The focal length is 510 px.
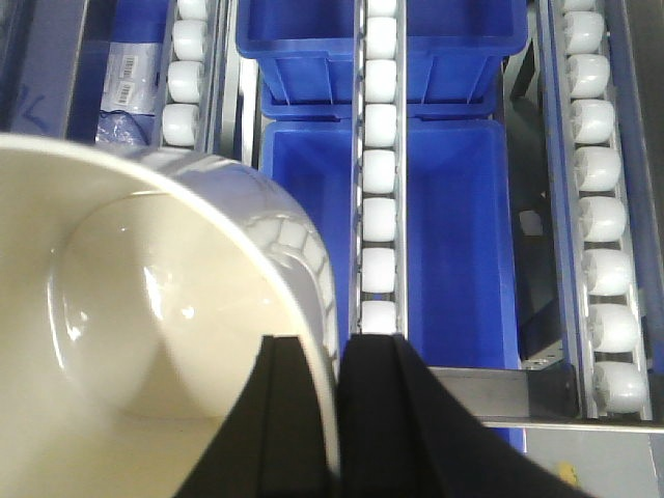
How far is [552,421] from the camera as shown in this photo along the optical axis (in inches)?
12.57

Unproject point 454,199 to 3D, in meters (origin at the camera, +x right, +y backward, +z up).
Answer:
(0.211, -0.859, 0.054)

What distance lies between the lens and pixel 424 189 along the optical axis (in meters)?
0.880

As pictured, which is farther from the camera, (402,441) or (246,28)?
(246,28)

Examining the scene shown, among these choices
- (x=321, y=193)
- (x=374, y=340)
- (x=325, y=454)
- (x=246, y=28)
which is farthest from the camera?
(x=321, y=193)

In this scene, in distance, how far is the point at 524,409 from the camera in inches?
13.49

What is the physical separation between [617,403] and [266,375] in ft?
0.993

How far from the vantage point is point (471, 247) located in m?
0.832

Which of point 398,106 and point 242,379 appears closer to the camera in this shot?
point 242,379

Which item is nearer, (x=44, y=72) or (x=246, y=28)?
(x=44, y=72)

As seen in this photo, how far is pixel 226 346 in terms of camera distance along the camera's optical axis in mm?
167

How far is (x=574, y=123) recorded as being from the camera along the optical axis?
37.4 centimetres

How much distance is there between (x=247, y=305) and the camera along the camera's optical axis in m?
0.164

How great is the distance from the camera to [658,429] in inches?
12.17

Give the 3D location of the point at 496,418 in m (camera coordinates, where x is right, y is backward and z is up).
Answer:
(0.112, -0.345, -0.125)

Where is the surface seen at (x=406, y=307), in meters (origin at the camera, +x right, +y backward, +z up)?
(0.054, -0.359, -0.053)

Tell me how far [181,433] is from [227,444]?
0.325ft

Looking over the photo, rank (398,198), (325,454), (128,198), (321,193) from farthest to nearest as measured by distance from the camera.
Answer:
(321,193) > (398,198) > (128,198) > (325,454)

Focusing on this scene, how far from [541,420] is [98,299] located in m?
0.281

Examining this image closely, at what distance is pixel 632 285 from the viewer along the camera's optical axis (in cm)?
33.8

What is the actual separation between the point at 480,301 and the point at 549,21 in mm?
464

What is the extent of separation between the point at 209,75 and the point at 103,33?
0.285 feet

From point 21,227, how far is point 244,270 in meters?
0.062
